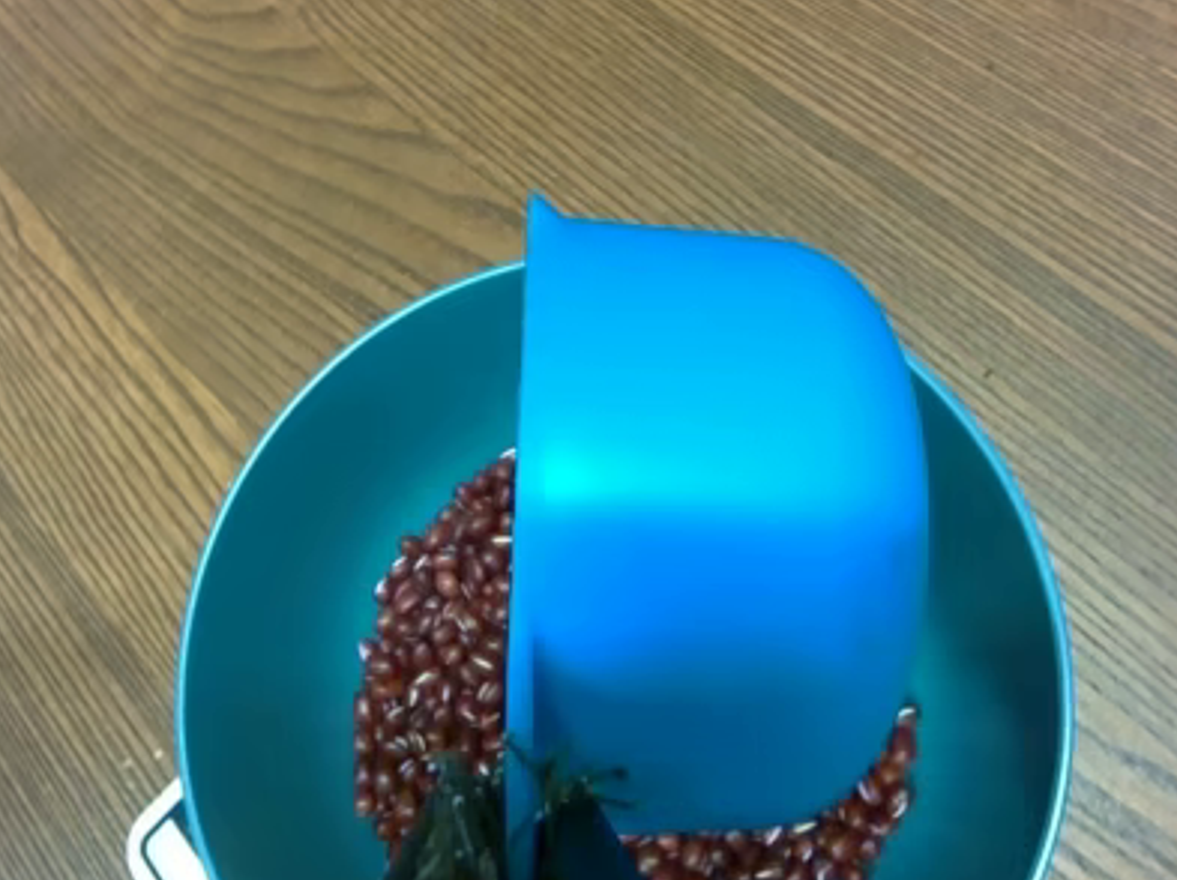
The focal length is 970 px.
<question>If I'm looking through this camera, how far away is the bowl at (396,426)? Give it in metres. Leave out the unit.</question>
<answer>0.235</answer>
